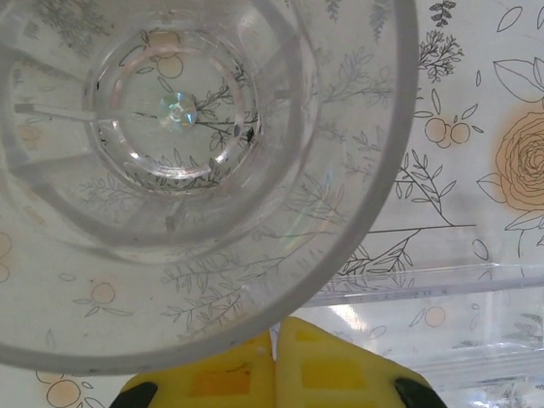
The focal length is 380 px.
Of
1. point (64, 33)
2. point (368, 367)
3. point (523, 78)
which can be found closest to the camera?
point (368, 367)

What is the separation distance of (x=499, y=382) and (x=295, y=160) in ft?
0.453

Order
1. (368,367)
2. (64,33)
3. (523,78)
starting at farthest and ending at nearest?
(523,78) → (64,33) → (368,367)

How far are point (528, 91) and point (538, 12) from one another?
3.0 centimetres

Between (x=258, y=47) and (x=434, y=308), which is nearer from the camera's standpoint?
(x=258, y=47)

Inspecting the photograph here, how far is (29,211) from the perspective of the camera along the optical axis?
131 mm

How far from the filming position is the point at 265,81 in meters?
0.135

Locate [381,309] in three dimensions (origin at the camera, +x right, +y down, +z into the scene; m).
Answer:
(0.045, 0.044, 0.156)

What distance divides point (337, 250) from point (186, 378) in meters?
0.038

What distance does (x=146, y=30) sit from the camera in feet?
0.406

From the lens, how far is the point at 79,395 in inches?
5.75

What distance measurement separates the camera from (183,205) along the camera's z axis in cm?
13.8

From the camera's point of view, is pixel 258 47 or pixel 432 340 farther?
pixel 432 340

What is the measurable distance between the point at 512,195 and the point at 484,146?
0.081 ft

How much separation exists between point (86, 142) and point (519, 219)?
0.567ft

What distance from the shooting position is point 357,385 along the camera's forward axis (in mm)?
67

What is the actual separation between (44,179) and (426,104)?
0.467 ft

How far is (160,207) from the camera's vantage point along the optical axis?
0.138 meters

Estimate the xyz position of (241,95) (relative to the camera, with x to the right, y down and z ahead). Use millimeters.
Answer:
(-11, -39, 135)

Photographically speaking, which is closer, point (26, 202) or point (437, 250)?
point (26, 202)

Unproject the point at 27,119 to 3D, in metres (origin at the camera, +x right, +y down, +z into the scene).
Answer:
(-0.083, -0.029, 0.127)

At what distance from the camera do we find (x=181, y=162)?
136mm

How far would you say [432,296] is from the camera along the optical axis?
6.23 inches
